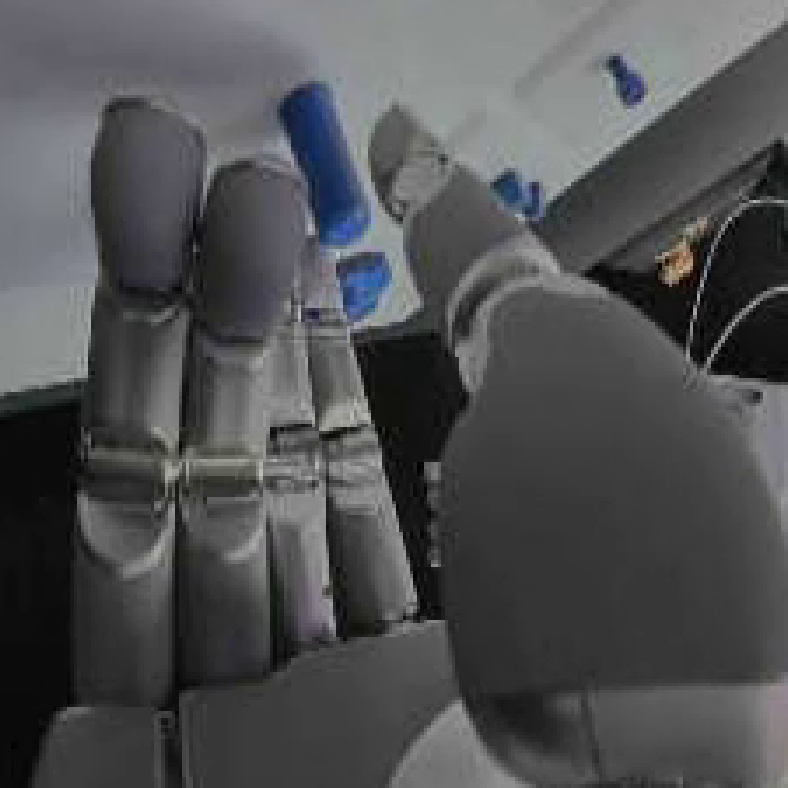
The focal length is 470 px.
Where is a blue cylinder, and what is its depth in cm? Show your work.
Location: (309, 120)
Endpoints: (301, 85), (349, 239)
Apparent span = √((349 − 301)² + (239 − 85)²) = 161 px
True span ≈ 4.1 cm
Distance = focal length × true span ÷ apparent span = 470 × 4.1 ÷ 161 = 12.0 cm
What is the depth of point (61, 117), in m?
0.098
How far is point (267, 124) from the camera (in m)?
0.145
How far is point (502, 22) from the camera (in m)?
0.153
